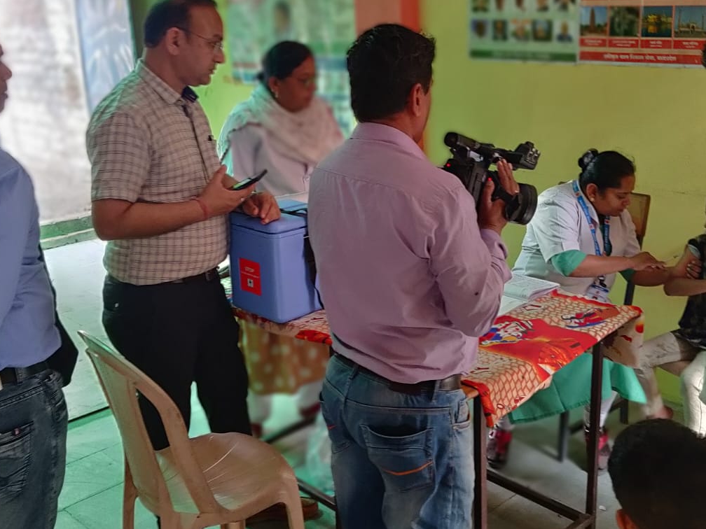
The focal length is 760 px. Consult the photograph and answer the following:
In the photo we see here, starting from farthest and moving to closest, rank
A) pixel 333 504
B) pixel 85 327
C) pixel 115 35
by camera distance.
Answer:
pixel 115 35 > pixel 85 327 > pixel 333 504

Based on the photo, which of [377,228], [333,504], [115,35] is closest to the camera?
[377,228]

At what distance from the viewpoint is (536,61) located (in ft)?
7.41

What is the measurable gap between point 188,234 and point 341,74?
1.99 m

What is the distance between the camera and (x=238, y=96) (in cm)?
301

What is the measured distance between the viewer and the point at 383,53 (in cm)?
141

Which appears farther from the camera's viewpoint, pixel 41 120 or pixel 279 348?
pixel 41 120

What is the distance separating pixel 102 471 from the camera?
9.39 feet

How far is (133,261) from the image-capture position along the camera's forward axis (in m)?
2.07

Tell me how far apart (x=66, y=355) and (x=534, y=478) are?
171 cm

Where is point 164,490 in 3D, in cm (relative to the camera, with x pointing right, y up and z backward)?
(-46, -56, -196)

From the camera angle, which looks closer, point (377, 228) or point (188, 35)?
point (377, 228)

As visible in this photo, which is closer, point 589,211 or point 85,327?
point 589,211

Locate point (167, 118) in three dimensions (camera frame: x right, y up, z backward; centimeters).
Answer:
(-48, 38, -201)

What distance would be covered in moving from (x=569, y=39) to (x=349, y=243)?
1103 millimetres

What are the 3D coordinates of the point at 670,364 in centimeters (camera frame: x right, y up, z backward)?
(95, -30, -223)

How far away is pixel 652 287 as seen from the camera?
7.20 feet

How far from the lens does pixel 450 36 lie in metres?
2.54

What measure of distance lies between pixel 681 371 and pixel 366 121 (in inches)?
52.3

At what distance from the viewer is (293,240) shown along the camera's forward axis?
205 centimetres

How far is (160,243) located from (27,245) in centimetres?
50

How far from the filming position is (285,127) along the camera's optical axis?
2828 millimetres

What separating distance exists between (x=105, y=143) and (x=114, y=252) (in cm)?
33
